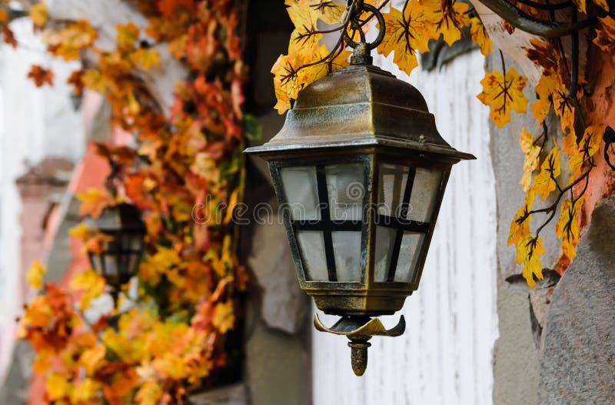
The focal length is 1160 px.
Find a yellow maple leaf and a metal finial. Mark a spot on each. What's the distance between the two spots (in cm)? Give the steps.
Yellow maple leaf: pixel (405, 35), depth ≈ 126.2 cm
Metal finial: pixel (360, 336), depth ≈ 118.0 cm
Offset across the image ≈ 32.0 cm
Depth offset = 126.2 - 118.0 = 8.2 cm
Total distance = sqrt(offset across the image^2 + depth offset^2) = sqrt(32.0^2 + 8.2^2) = 33.0 cm
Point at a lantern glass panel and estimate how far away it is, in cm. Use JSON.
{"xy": [327, 219], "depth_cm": 116.5}
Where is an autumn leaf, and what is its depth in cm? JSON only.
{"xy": [529, 158], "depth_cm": 132.2}
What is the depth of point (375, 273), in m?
1.166
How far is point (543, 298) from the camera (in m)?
1.330
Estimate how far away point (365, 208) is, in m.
1.143
